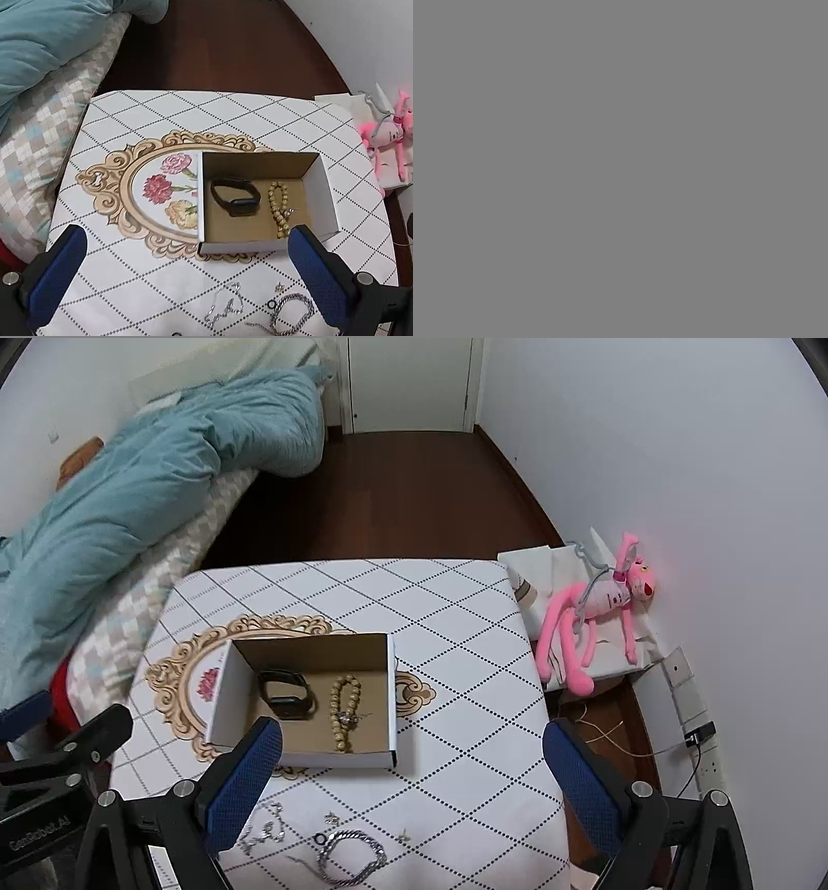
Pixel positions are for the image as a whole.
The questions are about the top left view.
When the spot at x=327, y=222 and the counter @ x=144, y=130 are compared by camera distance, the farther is the counter @ x=144, y=130.
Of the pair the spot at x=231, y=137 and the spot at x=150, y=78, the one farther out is the spot at x=150, y=78.
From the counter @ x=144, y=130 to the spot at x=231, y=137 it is 6 inches.
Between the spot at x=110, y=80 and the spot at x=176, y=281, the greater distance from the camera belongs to the spot at x=110, y=80.
